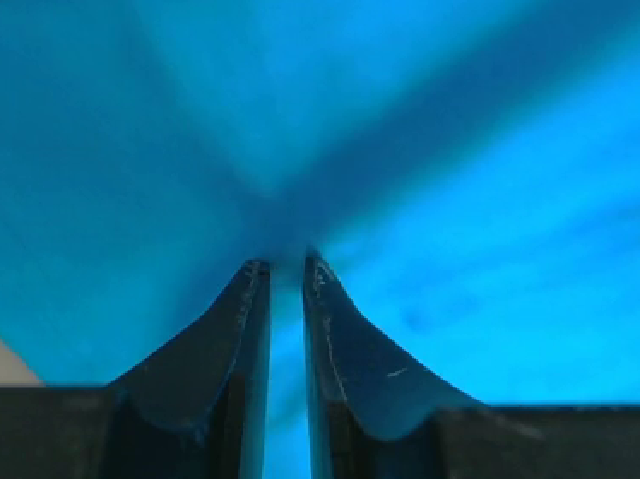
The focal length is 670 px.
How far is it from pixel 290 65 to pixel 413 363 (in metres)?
0.065

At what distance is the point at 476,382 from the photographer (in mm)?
212

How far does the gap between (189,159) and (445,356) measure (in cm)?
10.2

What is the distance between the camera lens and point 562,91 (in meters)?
0.143

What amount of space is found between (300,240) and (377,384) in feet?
0.266

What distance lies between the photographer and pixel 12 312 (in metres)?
0.161

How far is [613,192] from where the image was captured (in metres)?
0.165

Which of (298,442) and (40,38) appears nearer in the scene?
(40,38)

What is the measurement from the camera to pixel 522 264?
0.584ft

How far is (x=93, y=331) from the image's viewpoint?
16.9cm

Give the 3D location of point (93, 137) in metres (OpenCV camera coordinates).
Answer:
(-0.046, -0.021, 0.132)

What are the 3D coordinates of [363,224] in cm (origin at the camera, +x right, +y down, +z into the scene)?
(1.0, -0.4, 16.0)

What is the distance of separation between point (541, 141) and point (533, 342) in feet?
0.243

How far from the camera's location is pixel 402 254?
6.65 inches

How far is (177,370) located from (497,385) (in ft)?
0.496

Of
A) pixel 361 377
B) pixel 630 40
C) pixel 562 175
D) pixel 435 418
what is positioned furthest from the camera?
pixel 562 175

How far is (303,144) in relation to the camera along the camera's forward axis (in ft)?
0.464

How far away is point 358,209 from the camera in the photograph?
15.7 centimetres

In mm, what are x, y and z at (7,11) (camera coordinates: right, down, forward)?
(-55, -40, 111)

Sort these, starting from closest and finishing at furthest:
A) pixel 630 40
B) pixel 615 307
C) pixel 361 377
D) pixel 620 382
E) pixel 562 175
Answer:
pixel 361 377
pixel 630 40
pixel 562 175
pixel 615 307
pixel 620 382

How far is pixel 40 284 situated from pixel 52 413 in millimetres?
133

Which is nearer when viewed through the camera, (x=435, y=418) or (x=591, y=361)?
(x=435, y=418)

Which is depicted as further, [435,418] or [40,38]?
[40,38]
